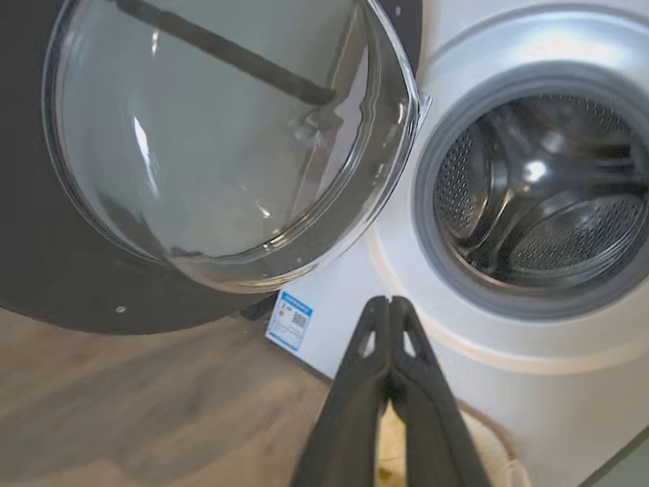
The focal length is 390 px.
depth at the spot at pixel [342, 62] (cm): 41
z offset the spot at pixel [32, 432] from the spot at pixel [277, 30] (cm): 22
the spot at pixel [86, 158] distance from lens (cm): 29
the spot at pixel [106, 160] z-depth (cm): 31
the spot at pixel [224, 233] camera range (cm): 42
